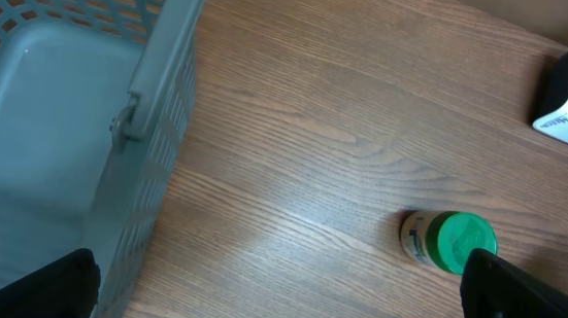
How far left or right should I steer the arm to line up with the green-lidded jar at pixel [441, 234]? Something like 0.156 m to the right.
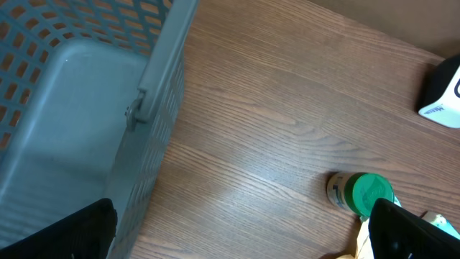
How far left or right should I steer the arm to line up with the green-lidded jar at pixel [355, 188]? Something like 0.156 m to the right.
